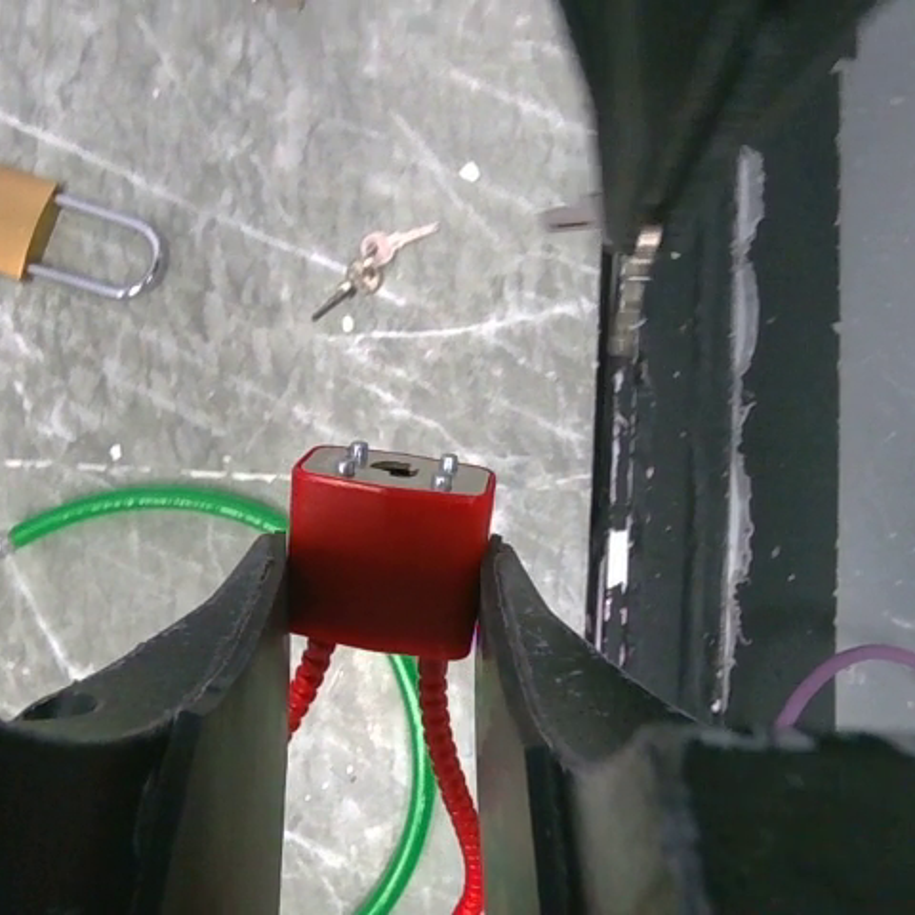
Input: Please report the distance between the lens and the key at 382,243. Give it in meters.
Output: approximately 0.45m
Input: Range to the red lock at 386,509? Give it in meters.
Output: approximately 0.13m
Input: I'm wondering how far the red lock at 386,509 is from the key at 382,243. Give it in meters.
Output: approximately 0.34m
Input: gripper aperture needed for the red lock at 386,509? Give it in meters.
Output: approximately 0.03m
